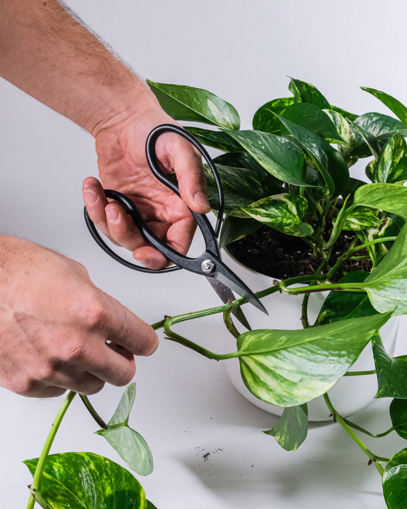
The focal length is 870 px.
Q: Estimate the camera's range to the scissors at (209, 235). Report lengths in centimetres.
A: ~72.4 cm
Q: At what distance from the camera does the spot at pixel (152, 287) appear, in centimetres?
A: ~96.9 cm
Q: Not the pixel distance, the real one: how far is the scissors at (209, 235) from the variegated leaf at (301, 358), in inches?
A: ~6.6 in
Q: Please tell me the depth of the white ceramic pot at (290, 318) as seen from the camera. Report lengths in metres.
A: ~0.736 m
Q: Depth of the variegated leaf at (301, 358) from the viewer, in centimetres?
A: ~59.4 cm
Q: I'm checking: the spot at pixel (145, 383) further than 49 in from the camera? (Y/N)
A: N
